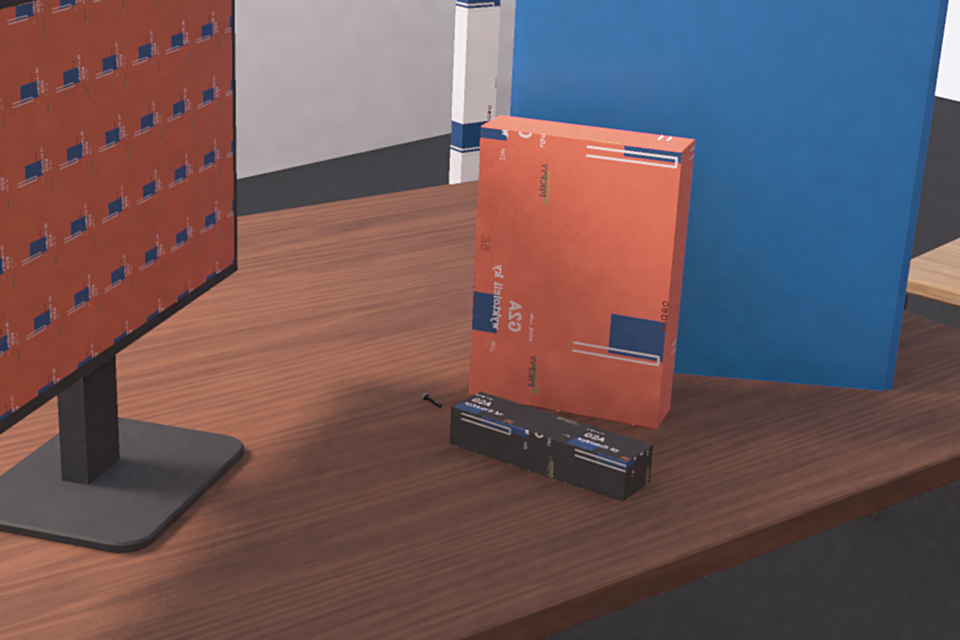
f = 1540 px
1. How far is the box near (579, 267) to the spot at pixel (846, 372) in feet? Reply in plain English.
Going straight from the box near (579, 267) to the spot at pixel (846, 372) covers 1.1 ft.
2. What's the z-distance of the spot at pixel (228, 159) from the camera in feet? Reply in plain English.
From the lens, the spot at pixel (228, 159) is about 4.8 ft away.
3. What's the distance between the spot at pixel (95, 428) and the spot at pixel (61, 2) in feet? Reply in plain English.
The 3D distance between the spot at pixel (95, 428) and the spot at pixel (61, 2) comes to 1.2 ft.
